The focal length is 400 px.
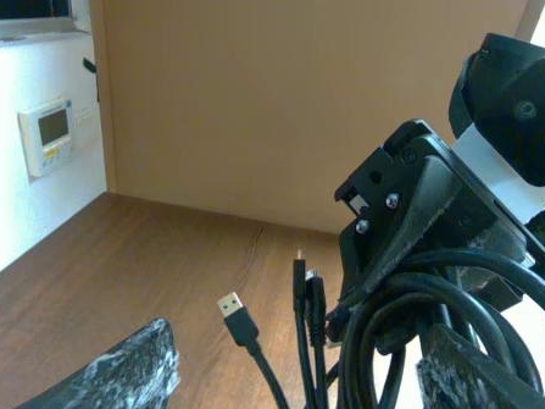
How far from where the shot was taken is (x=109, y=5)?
2.768ft

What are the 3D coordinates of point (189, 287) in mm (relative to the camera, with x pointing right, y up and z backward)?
(-152, -153, -750)

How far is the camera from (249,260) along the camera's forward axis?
2.757 ft

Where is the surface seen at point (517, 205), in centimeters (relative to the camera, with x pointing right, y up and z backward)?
(11.4, -0.1, -17.4)

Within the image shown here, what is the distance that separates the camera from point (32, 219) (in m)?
0.790

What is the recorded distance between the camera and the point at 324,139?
87.5cm

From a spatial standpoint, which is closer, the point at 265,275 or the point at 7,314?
the point at 7,314

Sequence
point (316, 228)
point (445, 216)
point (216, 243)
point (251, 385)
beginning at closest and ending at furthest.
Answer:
point (445, 216) → point (251, 385) → point (216, 243) → point (316, 228)

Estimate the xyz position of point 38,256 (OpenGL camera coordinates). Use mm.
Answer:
(-439, -99, -783)

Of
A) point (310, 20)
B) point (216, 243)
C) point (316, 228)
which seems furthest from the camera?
point (316, 228)

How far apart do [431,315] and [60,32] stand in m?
0.902

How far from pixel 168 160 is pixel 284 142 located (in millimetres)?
289

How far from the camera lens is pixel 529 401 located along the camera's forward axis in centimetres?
5.7

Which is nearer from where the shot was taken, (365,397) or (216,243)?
(365,397)

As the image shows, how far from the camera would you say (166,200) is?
1.027 m

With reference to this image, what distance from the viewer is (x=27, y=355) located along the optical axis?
0.592 metres

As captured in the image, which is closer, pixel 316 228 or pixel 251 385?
pixel 251 385

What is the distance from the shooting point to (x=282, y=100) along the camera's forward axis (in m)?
0.856

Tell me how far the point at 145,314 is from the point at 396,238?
61.7cm

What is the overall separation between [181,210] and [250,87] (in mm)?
349

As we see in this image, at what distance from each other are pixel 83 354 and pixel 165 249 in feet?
0.920

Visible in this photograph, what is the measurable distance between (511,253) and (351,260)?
0.228 ft

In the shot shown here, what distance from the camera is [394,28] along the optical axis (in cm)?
74.5
